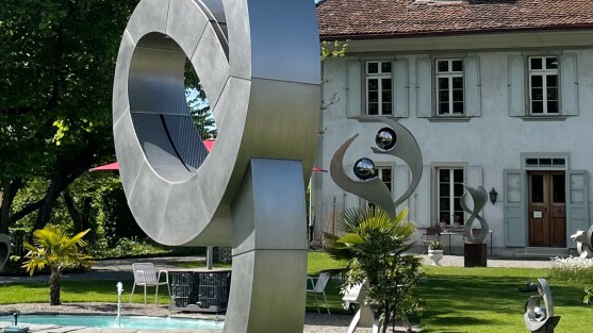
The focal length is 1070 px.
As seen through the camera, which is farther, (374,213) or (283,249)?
(374,213)

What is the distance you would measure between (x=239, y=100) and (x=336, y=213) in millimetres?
24535

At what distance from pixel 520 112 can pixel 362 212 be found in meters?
13.9

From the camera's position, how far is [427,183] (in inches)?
1199

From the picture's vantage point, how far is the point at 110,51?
41.6ft

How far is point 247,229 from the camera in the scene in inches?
236

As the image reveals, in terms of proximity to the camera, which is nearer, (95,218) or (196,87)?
(196,87)

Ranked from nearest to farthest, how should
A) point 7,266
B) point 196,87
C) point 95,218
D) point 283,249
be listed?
point 283,249 < point 196,87 < point 7,266 < point 95,218

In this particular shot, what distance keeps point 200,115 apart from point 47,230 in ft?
23.7

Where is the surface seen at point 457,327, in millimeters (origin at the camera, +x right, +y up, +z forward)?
(2486, -2483, 16502)

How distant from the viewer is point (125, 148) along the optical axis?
750cm

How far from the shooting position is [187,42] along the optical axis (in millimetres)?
6724

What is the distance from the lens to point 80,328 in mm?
17437

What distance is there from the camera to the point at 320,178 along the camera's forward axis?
31662mm

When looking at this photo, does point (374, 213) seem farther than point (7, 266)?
No

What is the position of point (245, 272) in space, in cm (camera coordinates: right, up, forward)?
(-28, -59, 597)

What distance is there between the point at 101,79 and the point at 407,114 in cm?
1865

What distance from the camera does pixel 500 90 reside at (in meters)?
29.9

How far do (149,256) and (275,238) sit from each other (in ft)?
99.2

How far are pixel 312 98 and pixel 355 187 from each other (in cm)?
1347

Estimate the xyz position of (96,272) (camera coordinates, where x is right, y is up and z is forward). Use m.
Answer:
(-5.42, -2.88, 29.20)

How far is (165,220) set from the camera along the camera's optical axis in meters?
6.84

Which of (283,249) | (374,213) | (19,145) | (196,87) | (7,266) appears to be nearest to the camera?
(283,249)
